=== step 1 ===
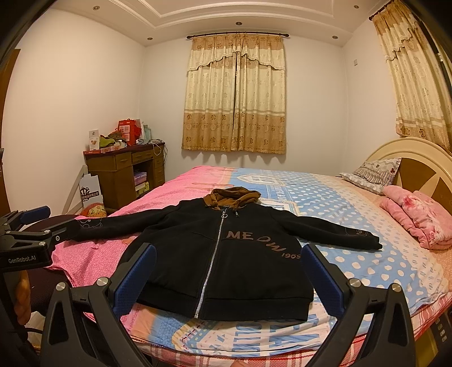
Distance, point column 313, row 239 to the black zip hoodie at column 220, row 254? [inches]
11.7 inches

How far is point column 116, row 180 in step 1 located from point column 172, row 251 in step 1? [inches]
Looks like 62.0 inches.

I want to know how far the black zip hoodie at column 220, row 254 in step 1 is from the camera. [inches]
Its depth is about 16.3 inches.

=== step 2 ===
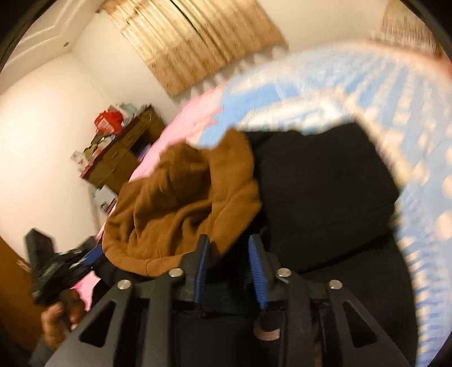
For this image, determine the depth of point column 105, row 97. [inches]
Looks like 68.4 inches.

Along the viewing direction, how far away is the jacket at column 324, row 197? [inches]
Around 5.2 inches.

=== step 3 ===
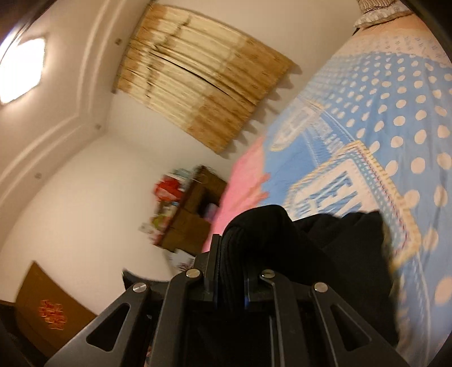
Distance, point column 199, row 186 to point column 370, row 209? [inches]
Roughly 81.5 inches in a straight line.

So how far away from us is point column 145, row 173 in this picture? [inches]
I'd estimate 95.5 inches.

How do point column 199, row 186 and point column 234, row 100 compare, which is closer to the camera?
point column 234, row 100

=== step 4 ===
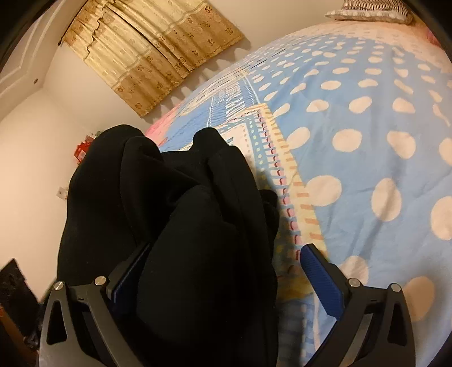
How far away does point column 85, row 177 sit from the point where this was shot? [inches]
Roughly 3.6 inches.

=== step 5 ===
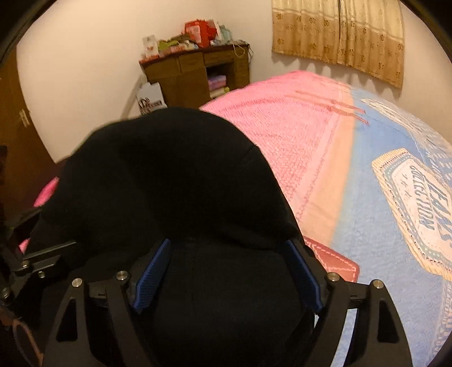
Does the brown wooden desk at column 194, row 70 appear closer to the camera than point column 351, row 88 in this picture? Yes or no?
no

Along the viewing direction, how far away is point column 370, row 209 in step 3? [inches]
Estimated at 8.0 inches.

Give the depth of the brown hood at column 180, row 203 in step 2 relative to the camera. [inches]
It's 7.7 inches away.

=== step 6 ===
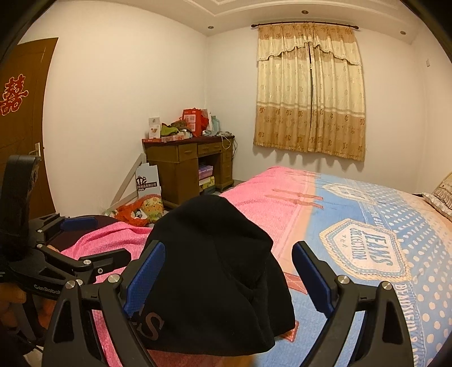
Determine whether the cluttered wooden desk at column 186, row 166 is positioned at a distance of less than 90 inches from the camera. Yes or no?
yes

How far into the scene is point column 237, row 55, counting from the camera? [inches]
About 74.4 inches from the camera.

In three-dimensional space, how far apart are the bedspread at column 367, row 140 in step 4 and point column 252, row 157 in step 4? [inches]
It's about 4.5 inches.

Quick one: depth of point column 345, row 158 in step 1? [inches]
78.6 inches, roughly.

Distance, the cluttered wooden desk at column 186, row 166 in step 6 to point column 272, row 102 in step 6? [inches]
The distance is about 51.0 inches.

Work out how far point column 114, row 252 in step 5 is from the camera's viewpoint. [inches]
Estimated at 4.2 inches.

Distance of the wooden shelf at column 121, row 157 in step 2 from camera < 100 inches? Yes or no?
yes

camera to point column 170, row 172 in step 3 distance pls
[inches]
Roughly 96.3 inches.

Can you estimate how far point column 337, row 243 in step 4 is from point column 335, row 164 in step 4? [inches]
2.3 inches or so.

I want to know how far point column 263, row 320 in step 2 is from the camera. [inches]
About 4.1 inches from the camera.

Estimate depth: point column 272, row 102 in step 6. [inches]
73.8 inches, roughly.

